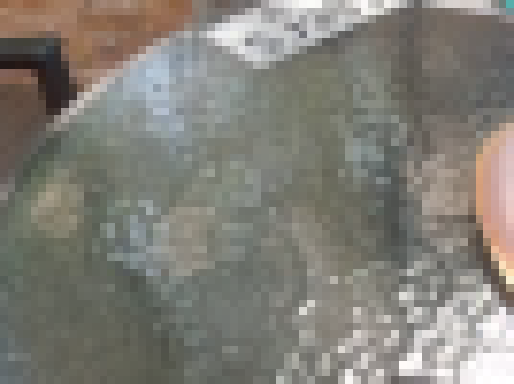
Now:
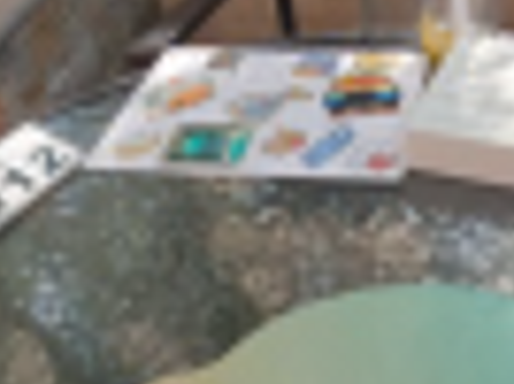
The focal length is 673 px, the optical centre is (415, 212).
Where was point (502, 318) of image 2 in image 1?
out of view
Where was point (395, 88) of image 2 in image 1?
out of view
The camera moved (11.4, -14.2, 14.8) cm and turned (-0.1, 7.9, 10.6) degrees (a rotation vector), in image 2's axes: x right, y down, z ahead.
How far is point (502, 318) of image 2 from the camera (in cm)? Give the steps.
Match in image 1: out of view, so can't triangulate
Estimated depth ≈ 30.0 cm
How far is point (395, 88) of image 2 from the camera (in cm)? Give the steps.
Match in image 1: out of view, so can't triangulate
Estimated depth ≈ 44.8 cm
